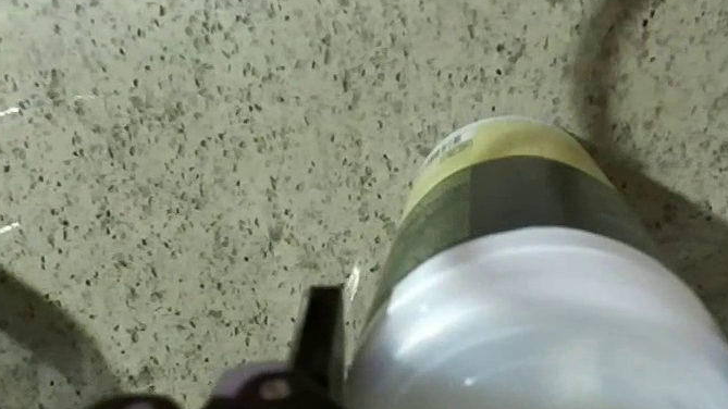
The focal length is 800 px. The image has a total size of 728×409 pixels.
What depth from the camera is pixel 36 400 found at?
39.9 cm

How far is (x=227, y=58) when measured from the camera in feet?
1.15

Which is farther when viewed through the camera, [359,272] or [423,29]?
[359,272]

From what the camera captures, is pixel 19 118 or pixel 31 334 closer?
pixel 19 118

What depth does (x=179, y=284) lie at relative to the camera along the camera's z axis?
376 mm

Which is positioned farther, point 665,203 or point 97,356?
point 97,356

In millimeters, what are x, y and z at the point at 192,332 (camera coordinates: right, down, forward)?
(-82, 61, 381)

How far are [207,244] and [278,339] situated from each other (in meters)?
0.06

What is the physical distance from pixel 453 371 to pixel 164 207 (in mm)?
251

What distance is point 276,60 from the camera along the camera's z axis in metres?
0.35

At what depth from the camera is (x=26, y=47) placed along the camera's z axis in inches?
14.09

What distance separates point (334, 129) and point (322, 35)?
4.0cm

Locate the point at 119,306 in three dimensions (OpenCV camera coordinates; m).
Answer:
(-0.116, 0.049, 0.382)

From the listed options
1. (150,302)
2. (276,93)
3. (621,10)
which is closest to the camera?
(621,10)

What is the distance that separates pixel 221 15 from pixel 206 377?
17.0 centimetres

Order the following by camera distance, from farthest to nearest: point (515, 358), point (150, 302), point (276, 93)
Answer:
1. point (150, 302)
2. point (276, 93)
3. point (515, 358)

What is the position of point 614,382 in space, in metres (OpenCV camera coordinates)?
(0.043, 0.031, 0.134)

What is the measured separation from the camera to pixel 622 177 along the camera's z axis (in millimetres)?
342

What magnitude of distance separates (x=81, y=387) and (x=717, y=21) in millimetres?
335

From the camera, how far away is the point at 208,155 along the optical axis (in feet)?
1.18

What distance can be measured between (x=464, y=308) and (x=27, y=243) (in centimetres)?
29.1

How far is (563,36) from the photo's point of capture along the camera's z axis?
0.33 metres

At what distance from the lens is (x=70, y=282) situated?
0.38 m
